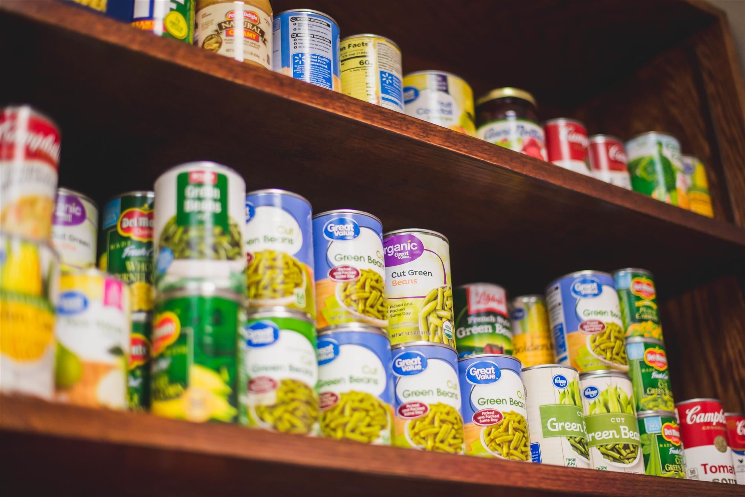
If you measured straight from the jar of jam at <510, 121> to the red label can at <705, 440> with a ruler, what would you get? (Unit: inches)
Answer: 17.6 inches
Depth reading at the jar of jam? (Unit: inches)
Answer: Close to 56.3 inches.
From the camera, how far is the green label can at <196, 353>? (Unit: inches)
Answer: The depth is 38.9 inches.
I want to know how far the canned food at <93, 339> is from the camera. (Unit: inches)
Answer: The camera is 38.2 inches from the canned food at <93, 339>.
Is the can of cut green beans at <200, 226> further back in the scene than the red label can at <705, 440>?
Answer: no
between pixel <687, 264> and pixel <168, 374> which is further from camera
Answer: Pixel <687, 264> lies farther out.
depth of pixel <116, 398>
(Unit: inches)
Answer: Estimated at 38.1 inches.
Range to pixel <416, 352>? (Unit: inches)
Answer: The depth is 45.9 inches.
